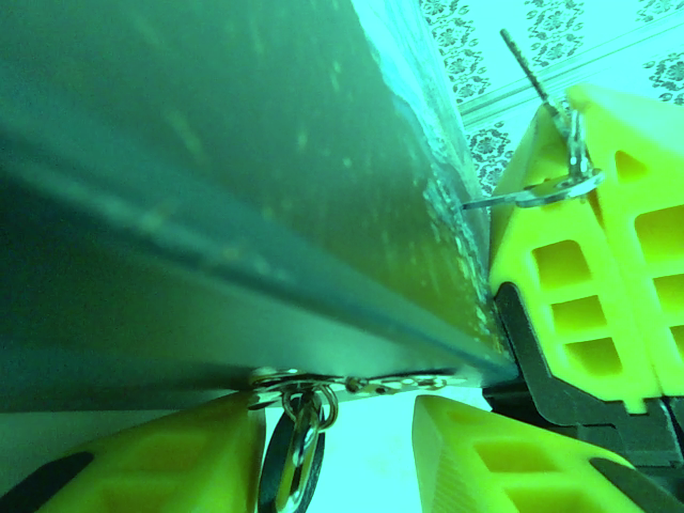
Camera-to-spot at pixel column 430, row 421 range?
8.0 centimetres
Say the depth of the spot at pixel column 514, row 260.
8.8 centimetres
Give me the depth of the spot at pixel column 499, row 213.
9.4 centimetres
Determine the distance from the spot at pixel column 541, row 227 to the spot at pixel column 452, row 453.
4.6 centimetres
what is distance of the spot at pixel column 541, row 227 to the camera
8.3 centimetres
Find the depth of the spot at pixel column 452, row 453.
6.6 centimetres
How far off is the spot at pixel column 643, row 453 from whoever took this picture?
9.1 centimetres
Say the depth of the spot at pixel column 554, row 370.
9.4 centimetres
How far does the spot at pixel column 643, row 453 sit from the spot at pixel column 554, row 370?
2.5 centimetres
